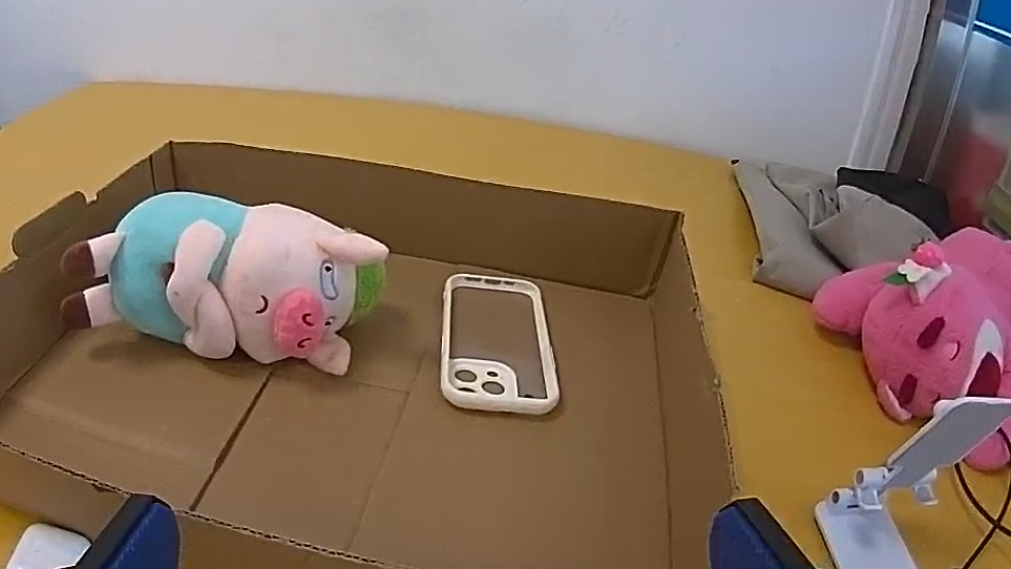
The pig toy at pixel column 205, row 273 remains still. In the picture, must the box at pixel column 357, row 500 travel down or up to get to it? -> up
Is the pig toy at pixel column 205, row 273 narrow enough to fit between fingers that open to 8 cm? True or false? -> false
The box at pixel column 357, row 500 doesn't move. Which way, right or left, does the pig toy at pixel column 205, row 273 need to travel in the image to reach it? -> right
